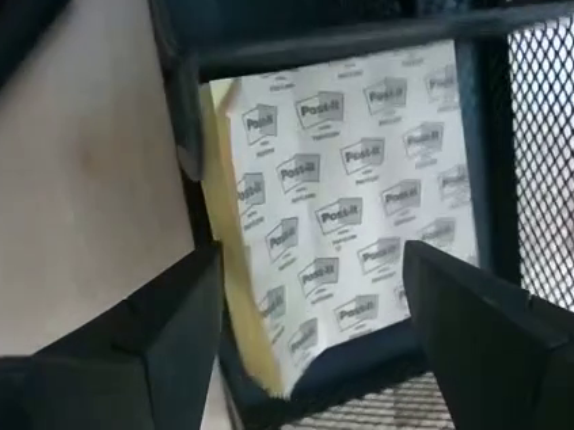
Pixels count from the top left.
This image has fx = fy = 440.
**I'm teleoperating. How do I nudge the gripper in its own frame to get to the organizer at x=557, y=145? Use cm.**
9 right / 1 up / 6 forward

